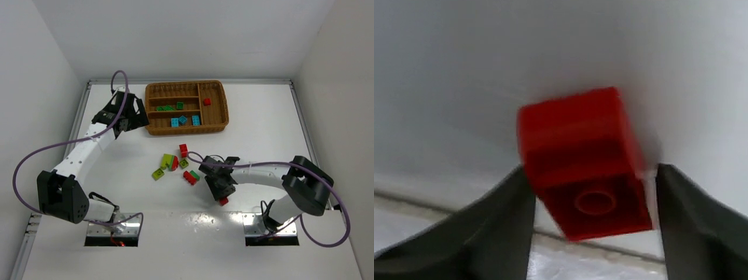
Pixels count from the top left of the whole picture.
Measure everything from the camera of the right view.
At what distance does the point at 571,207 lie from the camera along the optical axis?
0.456ft

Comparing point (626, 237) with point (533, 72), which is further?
point (626, 237)

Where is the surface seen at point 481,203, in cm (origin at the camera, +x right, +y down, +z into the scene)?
(-1.9, 1.5, 10.8)

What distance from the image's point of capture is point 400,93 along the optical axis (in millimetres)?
134

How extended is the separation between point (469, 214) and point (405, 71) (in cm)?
5.3

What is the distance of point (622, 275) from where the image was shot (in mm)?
206

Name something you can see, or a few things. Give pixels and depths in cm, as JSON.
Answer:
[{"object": "single red brick", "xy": [579, 149], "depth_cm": 12.1}]

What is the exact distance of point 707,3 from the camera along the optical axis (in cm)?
10.4

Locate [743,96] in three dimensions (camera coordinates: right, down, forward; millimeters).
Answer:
(56, -13, 125)

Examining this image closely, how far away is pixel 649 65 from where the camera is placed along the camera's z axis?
119mm

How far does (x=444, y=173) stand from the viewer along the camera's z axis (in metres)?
0.162

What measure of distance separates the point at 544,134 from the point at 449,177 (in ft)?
0.190

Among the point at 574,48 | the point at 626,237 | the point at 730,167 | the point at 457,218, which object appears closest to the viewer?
the point at 457,218

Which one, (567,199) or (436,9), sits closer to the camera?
(436,9)

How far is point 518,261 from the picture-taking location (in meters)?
0.116

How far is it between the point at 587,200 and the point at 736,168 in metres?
0.057

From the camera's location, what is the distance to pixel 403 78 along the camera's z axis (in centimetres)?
13.0

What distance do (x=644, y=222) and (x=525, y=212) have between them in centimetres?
4.3
